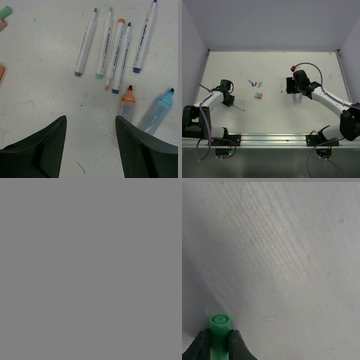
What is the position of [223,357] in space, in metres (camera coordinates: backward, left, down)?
(-0.144, 0.027, 0.050)

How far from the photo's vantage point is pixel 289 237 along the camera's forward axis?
0.450 feet

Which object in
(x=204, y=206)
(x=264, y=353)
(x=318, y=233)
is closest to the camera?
(x=204, y=206)

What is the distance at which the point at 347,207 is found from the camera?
0.140m

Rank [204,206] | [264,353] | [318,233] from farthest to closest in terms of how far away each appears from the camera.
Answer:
[264,353] → [318,233] → [204,206]

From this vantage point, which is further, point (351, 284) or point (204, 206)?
point (351, 284)

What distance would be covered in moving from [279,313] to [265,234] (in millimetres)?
48

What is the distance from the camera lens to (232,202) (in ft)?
0.402

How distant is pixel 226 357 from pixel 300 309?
0.172ft

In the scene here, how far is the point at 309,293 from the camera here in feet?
0.505

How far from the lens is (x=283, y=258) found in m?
0.141

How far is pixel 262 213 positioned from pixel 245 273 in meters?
0.032

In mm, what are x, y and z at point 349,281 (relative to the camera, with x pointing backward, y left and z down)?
(-158, -45, 6)

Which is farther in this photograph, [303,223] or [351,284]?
[351,284]

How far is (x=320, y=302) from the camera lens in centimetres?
15.8

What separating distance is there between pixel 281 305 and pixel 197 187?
78 mm

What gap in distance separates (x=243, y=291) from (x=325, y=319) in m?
0.057

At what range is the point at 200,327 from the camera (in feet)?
0.467

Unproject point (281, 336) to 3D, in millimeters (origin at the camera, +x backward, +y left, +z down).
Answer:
(-161, -6, 41)

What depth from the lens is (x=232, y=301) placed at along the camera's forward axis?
0.465 feet

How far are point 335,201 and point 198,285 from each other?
8.1 centimetres

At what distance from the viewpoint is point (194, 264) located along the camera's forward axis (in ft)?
0.420

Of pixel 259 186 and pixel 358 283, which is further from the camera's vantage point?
pixel 358 283
